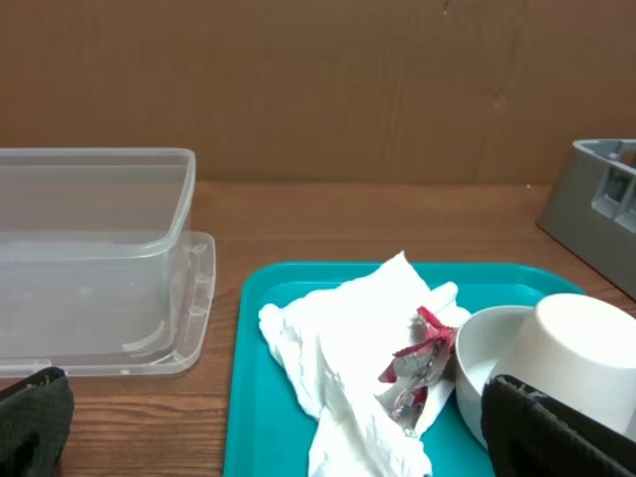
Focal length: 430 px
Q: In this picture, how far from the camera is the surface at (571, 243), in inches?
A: Approximately 19.5 in.
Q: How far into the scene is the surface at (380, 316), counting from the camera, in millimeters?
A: Approximately 355 mm.
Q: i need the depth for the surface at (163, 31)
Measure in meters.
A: Approximately 0.497 m.
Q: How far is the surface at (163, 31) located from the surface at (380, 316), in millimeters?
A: Approximately 414 mm.
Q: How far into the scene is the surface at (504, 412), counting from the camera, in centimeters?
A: Approximately 9.1 cm.
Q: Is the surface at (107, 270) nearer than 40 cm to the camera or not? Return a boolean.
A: True
